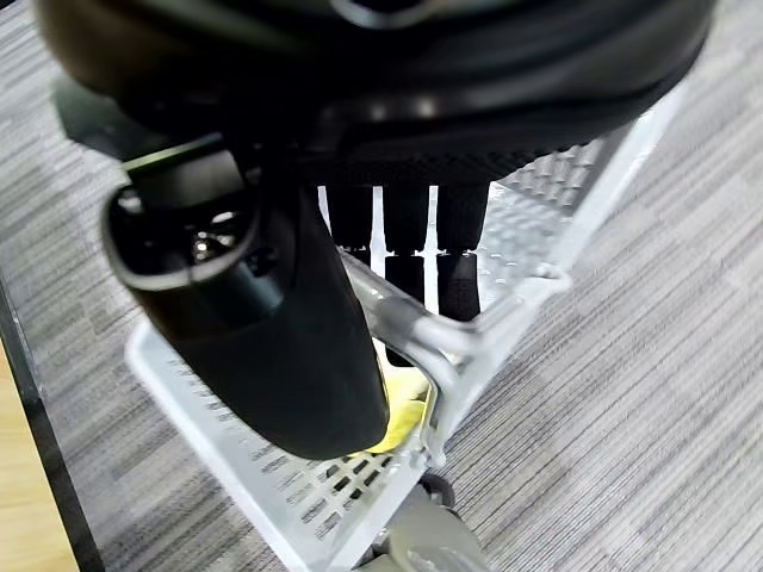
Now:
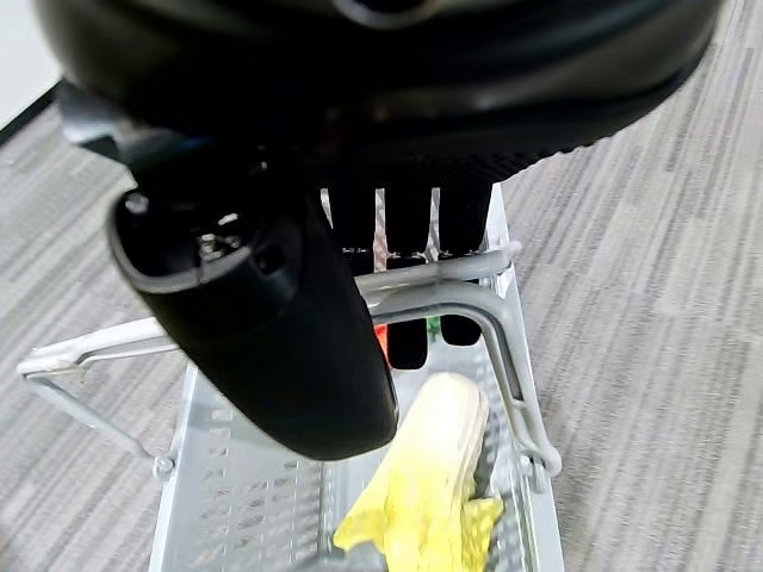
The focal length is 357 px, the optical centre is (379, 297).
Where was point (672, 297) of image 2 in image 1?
[745, 272]
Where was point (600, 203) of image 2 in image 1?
[719, 167]
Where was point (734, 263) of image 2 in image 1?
out of view
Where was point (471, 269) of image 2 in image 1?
moved
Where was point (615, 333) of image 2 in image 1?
[675, 285]
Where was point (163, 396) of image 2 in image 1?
hidden
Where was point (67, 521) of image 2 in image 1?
hidden
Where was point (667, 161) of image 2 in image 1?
out of view
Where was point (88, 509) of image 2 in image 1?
hidden
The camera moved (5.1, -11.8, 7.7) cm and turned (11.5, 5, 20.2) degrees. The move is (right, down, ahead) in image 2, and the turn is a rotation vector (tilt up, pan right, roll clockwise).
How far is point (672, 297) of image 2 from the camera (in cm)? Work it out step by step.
In image 1: (745, 272)
Lens distortion: small
Without the rotation = (745, 272) rotated by (-11.5, -5, -20.2) degrees = (663, 234)
Disparity in y = 234 − 297 = -63 px
Pixels from centre = 234 − 297 = -63 px
Depth = (focal length × move down − pixels from centre × move ahead) / disparity = (357 × (-11.8) − (-63) × 7.7) / (-63) = (-4212.6 − (-485.1)) / (-63) = -3727.5 / (-63) = 59.2 cm
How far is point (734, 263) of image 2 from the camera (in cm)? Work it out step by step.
In image 1: out of view, so can't triangulate
Depth by eye ≈ 59.2 cm
